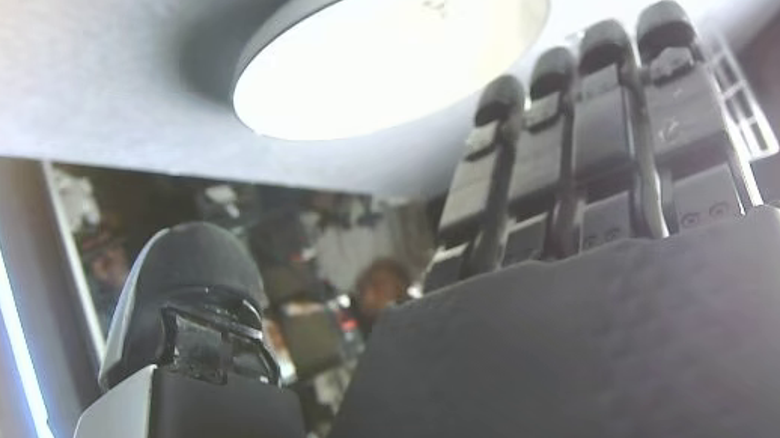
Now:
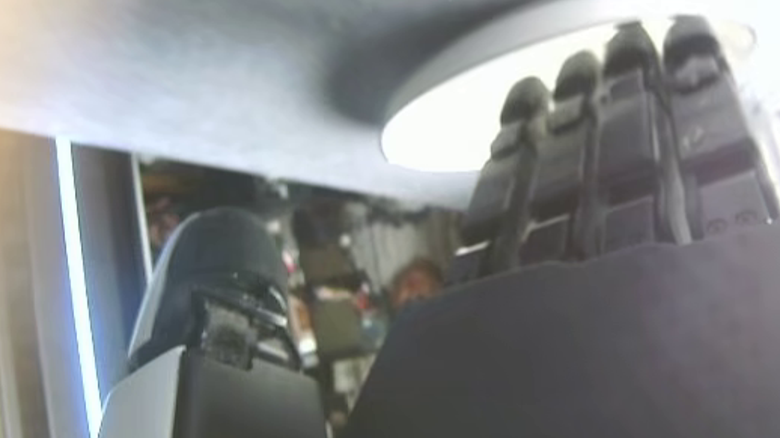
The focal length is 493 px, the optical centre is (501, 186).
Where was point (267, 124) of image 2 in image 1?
[138, 114]
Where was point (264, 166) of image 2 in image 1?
[158, 162]
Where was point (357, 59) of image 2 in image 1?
[194, 35]
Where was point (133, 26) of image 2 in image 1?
out of view
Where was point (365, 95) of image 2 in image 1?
[221, 73]
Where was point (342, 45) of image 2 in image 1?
[173, 23]
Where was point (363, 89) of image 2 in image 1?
[217, 67]
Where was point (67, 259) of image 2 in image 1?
out of view
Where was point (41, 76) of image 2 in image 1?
out of view
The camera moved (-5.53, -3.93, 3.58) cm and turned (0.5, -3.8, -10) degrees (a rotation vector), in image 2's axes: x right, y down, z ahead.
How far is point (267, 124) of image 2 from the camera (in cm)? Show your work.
Same point in image 1: (138, 114)
Lens distortion: small
Corrected for the turn = (138, 114) rotated by (-0.5, 3.8, 10) degrees = (203, 65)
Disparity in x = 203 - 267 = -64 px
Pixels from centre = 203 - 501 = -298 px
Depth = (focal length · move right - pixels from centre · move ahead) / disparity = (493 · (-5.53) - (-298) · 3.58) / (-64) = (-2726.29 - (-1066.84)) / (-64) = -1659.45 / (-64) = 25.9 cm
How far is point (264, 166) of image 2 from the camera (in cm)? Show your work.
Same point in image 1: (158, 162)
Lens distortion: small
Corrected for the turn = (158, 162) rotated by (-0.5, 3.8, 10) degrees = (213, 113)
Disparity in y = 113 - 166 = -53 px
Pixels from centre = 113 - 186 = -73 px
Depth = (focal length · move down - pixels from centre · move ahead) / disparity = (493 · (-3.93) - (-73) · 3.58) / (-53) = (-1937.49 - (-261.34)) / (-53) = -1676.15 / (-53) = 31.6 cm
